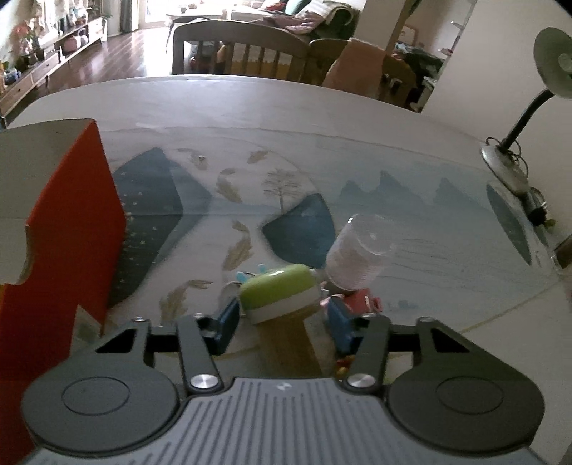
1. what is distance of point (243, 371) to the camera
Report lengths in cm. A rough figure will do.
Point (243, 371) lies at roughly 17 centimetres from the camera.
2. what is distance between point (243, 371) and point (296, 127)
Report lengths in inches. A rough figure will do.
Measured point to point, point (243, 371) and point (296, 127) are 12 inches apart.
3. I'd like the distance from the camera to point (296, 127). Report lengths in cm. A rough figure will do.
In camera coordinates, point (296, 127) has a depth of 35 centimetres.
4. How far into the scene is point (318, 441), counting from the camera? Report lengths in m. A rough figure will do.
In this image, the depth of point (318, 441) is roughly 0.04 metres.
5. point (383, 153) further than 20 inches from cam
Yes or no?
No
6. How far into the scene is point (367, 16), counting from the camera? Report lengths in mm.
Point (367, 16) sits 1359 millimetres from the camera.
